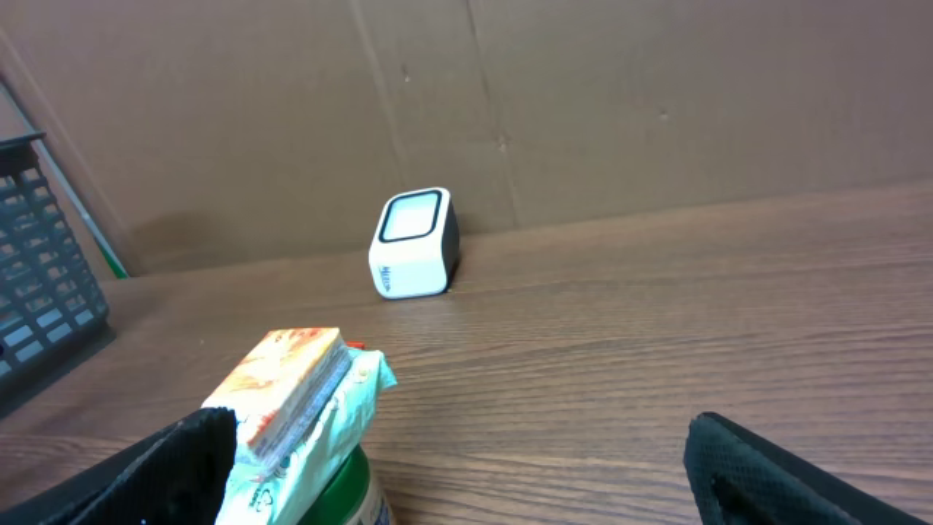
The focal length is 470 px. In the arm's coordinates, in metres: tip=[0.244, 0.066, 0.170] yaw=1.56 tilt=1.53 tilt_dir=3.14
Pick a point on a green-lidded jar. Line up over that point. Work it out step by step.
Green-lidded jar: at (352, 503)
Spot straight below the gripper: below the picture
Error right in the picture ~ -0.087 m
Error up in the picture ~ 0.084 m
Picture right, in the arm's axes = (cos(yaw), sin(yaw)) = (cos(1.56), sin(1.56)) = (0.011, 1.000)
Picture up, in the arm's axes = (-sin(yaw), cos(yaw)) = (-1.000, 0.011)
Move = error right * picture right + error up * picture up = -0.087 * (0.011, 1.000) + 0.084 * (-1.000, 0.011) = (-0.085, -0.086) m
Target = tip + move = (0.244, 0.066) + (-0.085, -0.086) = (0.159, -0.020) m
Length of the move = sqrt((-0.085)**2 + (-0.086)**2) = 0.121 m
Lined up to begin with (within 0.02 m)? 0.121 >= 0.02, so no
